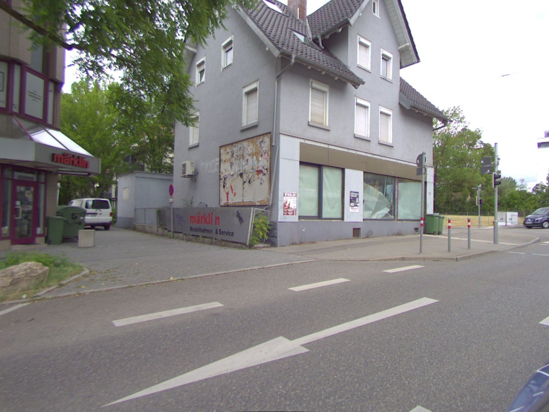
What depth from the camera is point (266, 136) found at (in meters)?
12.4

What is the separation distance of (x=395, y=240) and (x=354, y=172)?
318 centimetres

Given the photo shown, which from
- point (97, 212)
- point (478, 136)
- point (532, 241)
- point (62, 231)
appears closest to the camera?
point (62, 231)

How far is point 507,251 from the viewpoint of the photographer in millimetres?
11881

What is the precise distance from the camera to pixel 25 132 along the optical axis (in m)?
11.3

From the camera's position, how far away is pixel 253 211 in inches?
461

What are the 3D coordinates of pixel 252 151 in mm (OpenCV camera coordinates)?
(-853, -2024, 13157)

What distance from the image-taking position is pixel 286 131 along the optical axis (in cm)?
1218

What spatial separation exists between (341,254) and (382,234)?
6.17 metres

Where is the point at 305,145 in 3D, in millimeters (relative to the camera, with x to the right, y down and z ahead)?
(1150, -2186, 12691)

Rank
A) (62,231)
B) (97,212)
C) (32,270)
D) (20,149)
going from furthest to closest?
(97,212), (62,231), (20,149), (32,270)

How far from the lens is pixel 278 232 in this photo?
11892 millimetres

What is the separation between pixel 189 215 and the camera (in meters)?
15.3

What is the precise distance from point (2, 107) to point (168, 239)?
777 cm

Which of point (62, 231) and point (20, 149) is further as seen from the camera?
point (62, 231)

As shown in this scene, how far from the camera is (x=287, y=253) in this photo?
34.1 ft

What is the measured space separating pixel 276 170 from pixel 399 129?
8.06 metres

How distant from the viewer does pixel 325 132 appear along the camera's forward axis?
13479 millimetres

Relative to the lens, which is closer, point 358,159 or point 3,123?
point 3,123

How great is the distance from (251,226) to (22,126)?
822 centimetres

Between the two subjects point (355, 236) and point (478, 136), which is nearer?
point (355, 236)

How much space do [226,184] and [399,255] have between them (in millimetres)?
7674

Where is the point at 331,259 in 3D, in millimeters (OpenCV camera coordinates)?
(1605, 1449, 9648)
